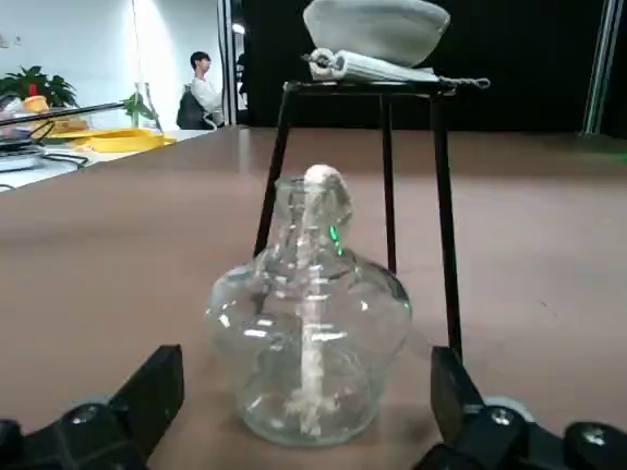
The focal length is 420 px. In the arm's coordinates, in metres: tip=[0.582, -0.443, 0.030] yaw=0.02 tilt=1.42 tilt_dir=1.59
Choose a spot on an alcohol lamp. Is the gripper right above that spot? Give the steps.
Alcohol lamp: pixel (310, 356)
Where the gripper would land: (309, 351)
Error right in the picture ≈ 0.002 m
Error up in the picture ≈ -0.017 m
Picture right, in the arm's axes = (cos(yaw), sin(yaw)) = (cos(0.02), sin(0.02)) = (1.000, 0.020)
Picture up, in the arm's axes = (-sin(yaw), cos(yaw)) = (-0.020, 1.000)
Move = error right · picture right + error up · picture up = 0.002 · (1.000, 0.020) + (-0.017) · (-0.020, 1.000) = (0.002, -0.017) m
Target = tip + move = (0.582, -0.443) + (0.002, -0.017) = (0.584, -0.460) m
Distance to move = √(0.002² + (-0.017)²) = 0.017 m
Lined up (within 0.02 m)? 0.017 < 0.02, so yes
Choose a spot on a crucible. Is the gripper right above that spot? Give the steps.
Crucible: pixel (376, 25)
Where the gripper would land: (309, 351)
Error right in the picture ≈ 0.027 m
Error up in the picture ≈ 0.045 m
Picture right, in the arm's axes = (cos(yaw), sin(yaw)) = (cos(0.02), sin(0.02)) = (1.000, 0.020)
Picture up, in the arm's axes = (-sin(yaw), cos(yaw)) = (-0.020, 1.000)
Move = error right · picture right + error up · picture up = 0.027 · (1.000, 0.020) + 0.045 · (-0.020, 1.000) = (0.026, 0.046) m
Target = tip + move = (0.582, -0.443) + (0.026, 0.046) = (0.608, -0.397) m
Distance to move = √(0.026² + 0.046²) = 0.053 m
Lined up (within 0.02 m)? 0.053 ≥ 0.02, so no
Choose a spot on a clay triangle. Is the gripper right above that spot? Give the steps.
Clay triangle: pixel (358, 64)
Where the gripper would land: (309, 351)
Error right in the picture ≈ 0.019 m
Error up in the picture ≈ 0.040 m
Picture right, in the arm's axes = (cos(yaw), sin(yaw)) = (cos(0.02), sin(0.02)) = (1.000, 0.020)
Picture up, in the arm's axes = (-sin(yaw), cos(yaw)) = (-0.020, 1.000)
Move = error right · picture right + error up · picture up = 0.019 · (1.000, 0.020) + 0.040 · (-0.020, 1.000) = (0.018, 0.040) m
Target = tip + move = (0.582, -0.443) + (0.018, 0.040) = (0.600, -0.403) m
Distance to move = √(0.018² + 0.040²) = 0.044 m
Lined up (within 0.02 m)? 0.044 ≥ 0.02, so no
